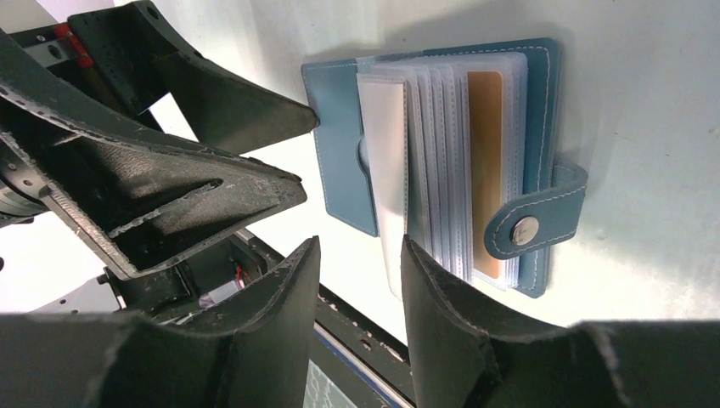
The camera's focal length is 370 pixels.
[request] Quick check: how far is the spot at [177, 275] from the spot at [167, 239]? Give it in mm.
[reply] 322 millimetres.
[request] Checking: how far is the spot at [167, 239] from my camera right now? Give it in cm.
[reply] 16.4 centimetres.
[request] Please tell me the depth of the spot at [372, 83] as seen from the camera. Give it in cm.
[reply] 14.5 centimetres.
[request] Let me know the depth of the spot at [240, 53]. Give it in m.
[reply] 0.294 metres.
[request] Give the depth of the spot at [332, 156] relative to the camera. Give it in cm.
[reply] 24.2 centimetres.
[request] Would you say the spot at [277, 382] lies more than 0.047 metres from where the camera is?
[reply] Yep.
